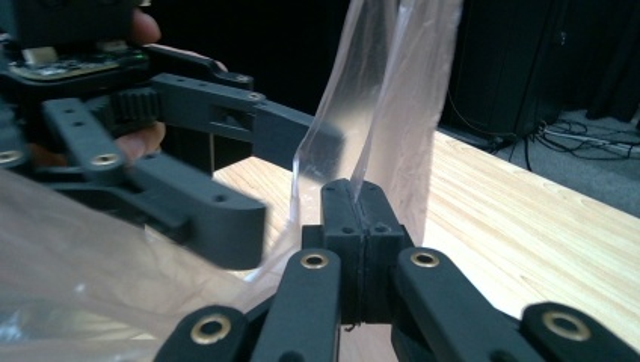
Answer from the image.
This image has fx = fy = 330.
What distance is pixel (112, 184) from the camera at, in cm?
7.5
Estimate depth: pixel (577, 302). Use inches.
12.5
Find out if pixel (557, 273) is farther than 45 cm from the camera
no
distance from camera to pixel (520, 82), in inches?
54.8
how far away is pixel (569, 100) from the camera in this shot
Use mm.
1729
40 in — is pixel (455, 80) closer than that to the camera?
no
